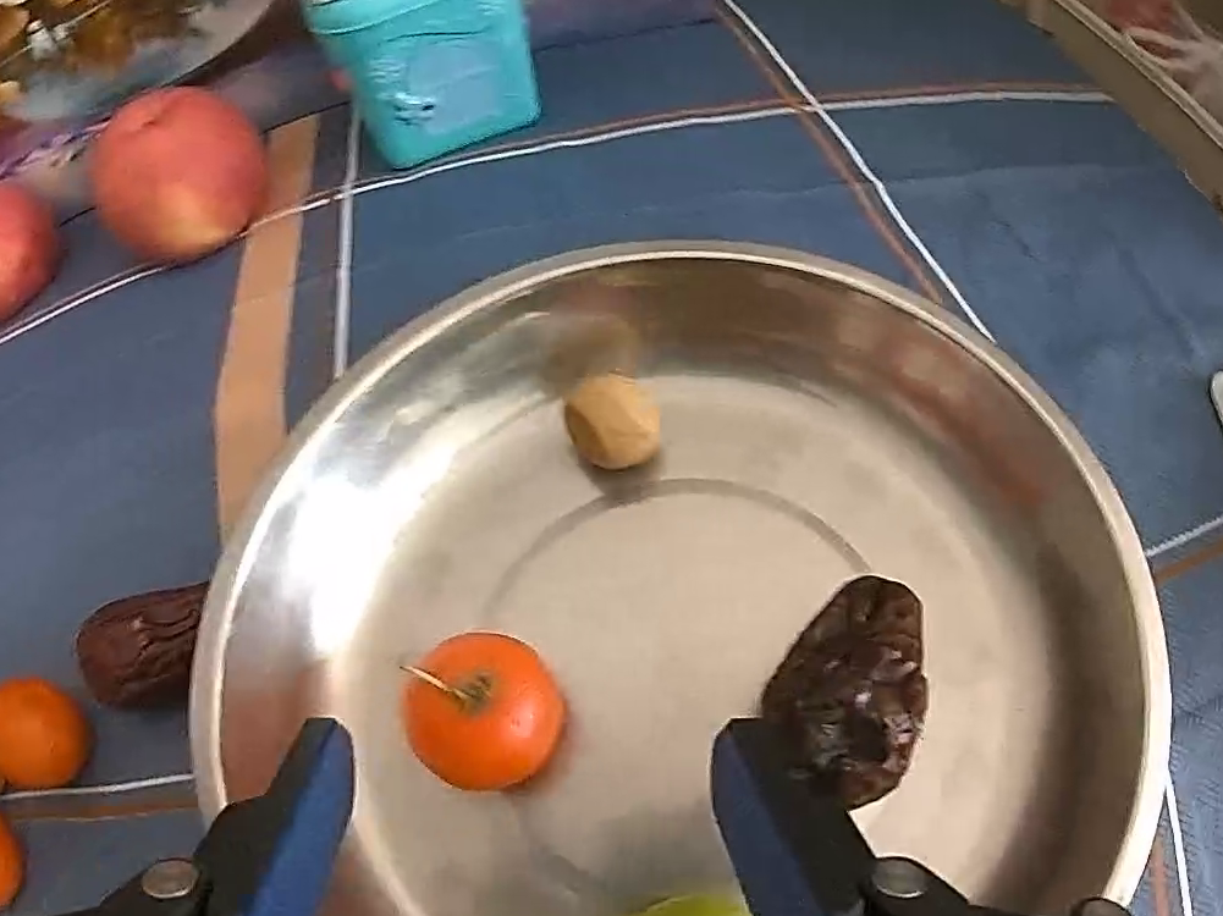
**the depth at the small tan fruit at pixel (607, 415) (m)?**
It's roughly 0.193 m from the lens.

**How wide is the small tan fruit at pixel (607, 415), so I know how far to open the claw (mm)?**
About 25 mm.

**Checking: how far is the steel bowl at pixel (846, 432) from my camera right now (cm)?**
Somewhere near 19.4 cm.

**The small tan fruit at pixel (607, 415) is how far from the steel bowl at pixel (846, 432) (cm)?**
approx 6.8 cm

